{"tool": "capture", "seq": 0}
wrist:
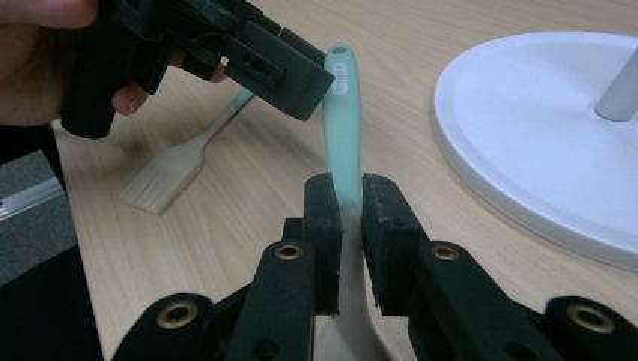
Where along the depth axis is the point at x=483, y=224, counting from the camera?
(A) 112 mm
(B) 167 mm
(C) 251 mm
B
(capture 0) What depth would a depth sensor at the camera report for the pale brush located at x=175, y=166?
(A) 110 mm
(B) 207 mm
B
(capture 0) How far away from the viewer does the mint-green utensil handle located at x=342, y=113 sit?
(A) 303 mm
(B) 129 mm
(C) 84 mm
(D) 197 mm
B
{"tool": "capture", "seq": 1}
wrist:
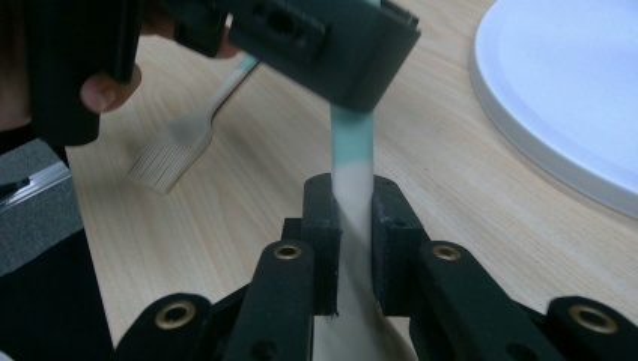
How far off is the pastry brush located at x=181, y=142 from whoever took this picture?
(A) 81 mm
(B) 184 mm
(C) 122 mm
B
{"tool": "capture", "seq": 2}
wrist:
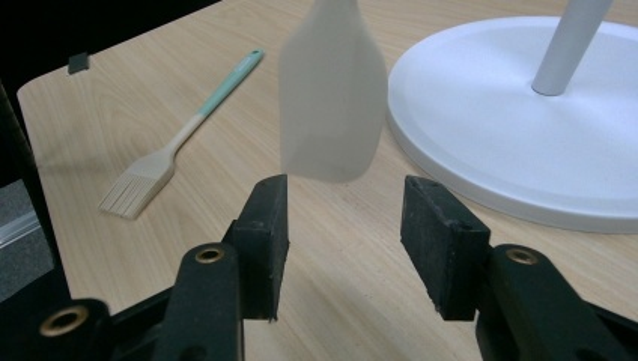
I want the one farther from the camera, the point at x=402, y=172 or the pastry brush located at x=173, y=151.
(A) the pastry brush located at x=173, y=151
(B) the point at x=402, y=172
A
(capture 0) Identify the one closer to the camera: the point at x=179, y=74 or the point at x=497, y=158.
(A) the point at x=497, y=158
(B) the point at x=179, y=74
A
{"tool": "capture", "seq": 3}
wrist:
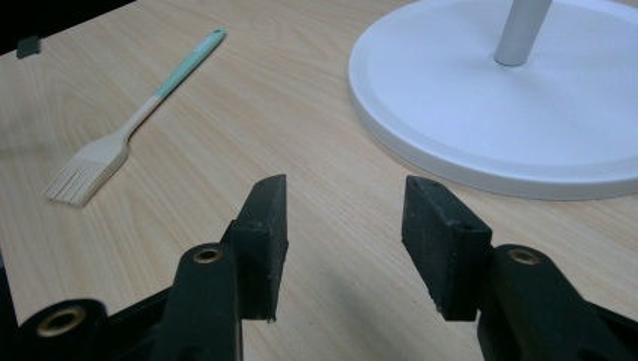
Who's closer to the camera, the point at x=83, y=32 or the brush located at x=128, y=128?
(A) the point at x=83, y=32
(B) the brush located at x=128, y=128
B
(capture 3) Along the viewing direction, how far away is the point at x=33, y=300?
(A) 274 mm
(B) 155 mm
B
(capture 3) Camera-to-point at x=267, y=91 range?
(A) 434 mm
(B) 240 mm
B
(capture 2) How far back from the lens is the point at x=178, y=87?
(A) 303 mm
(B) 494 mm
A
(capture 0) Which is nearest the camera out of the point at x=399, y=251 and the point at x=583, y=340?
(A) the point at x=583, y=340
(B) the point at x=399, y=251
A
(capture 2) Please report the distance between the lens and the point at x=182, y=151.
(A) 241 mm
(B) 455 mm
A
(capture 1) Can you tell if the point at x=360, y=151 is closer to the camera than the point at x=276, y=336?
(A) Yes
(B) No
B
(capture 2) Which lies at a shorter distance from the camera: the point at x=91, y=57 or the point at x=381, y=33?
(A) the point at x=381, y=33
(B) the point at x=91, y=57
A
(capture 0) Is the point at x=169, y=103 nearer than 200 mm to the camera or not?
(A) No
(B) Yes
A
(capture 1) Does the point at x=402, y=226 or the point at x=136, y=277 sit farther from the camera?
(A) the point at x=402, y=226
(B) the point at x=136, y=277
B
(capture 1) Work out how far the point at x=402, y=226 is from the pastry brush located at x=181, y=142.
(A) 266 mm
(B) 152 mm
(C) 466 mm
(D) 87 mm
B
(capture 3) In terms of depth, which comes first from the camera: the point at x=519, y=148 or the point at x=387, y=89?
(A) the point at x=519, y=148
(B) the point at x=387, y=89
A
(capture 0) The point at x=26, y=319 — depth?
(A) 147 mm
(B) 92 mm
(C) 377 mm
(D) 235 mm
D
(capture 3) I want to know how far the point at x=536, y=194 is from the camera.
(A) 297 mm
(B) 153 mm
B
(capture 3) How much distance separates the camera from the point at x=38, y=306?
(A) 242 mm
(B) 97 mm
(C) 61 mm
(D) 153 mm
D
